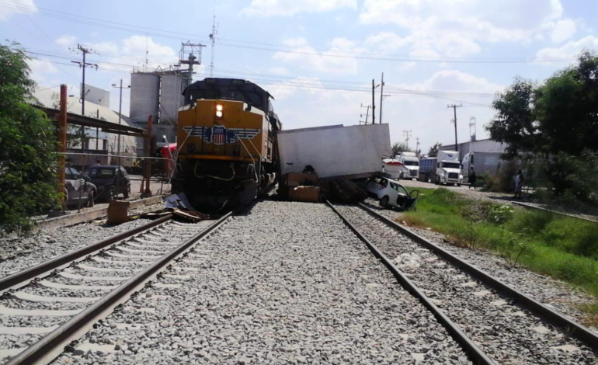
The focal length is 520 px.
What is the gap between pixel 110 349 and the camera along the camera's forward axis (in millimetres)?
4504

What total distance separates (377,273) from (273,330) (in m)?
3.45

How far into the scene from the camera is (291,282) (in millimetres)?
7402

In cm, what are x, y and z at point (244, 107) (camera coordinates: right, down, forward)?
(-164, -224, 1562)

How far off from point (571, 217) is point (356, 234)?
929 cm

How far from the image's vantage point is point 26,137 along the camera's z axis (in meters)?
9.73

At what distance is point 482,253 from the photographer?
12289 mm

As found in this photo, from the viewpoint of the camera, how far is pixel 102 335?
15.7ft

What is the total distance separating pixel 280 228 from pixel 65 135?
5666mm

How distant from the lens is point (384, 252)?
10.9 metres

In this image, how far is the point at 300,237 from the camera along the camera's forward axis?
470 inches

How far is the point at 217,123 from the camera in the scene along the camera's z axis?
15367 millimetres

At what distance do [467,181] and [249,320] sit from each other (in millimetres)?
52085

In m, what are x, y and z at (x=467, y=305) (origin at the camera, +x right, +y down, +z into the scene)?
(2.22, 1.62, 6.84)

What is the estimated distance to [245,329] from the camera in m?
5.23

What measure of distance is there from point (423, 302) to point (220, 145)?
32.9 feet

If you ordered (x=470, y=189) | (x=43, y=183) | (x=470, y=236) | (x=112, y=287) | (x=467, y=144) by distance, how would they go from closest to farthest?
(x=112, y=287) < (x=43, y=183) < (x=470, y=236) < (x=470, y=189) < (x=467, y=144)

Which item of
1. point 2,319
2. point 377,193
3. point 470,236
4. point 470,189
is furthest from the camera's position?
point 470,189

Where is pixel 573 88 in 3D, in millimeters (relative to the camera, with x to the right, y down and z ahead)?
(13043, -4483, 24781)

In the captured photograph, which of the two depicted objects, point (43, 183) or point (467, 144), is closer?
point (43, 183)

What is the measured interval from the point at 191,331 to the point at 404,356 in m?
2.04

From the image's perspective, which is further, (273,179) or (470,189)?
(470,189)

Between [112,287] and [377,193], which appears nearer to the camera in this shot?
[112,287]
